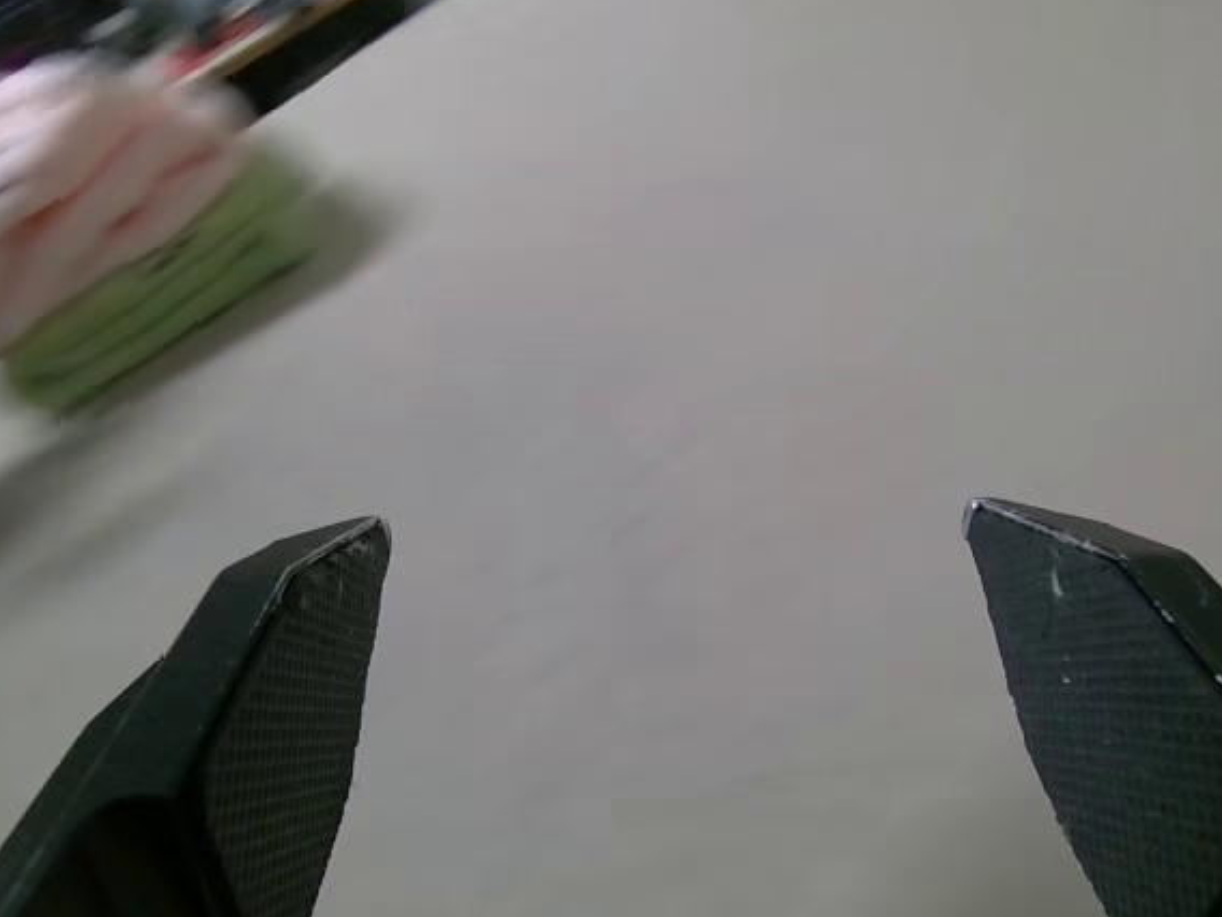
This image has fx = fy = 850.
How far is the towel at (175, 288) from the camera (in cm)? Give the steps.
True size ≈ 15.8 cm
Edges: (33, 401), (303, 187)
Apparent size = √((303 - 33)² + (401 - 187)²) = 345 px
Distance = focal length × true size / apparent size = 850 × 15.8 / 345 = 38.9 cm
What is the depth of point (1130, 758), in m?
0.072
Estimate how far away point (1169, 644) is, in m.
0.067
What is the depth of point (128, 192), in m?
0.361
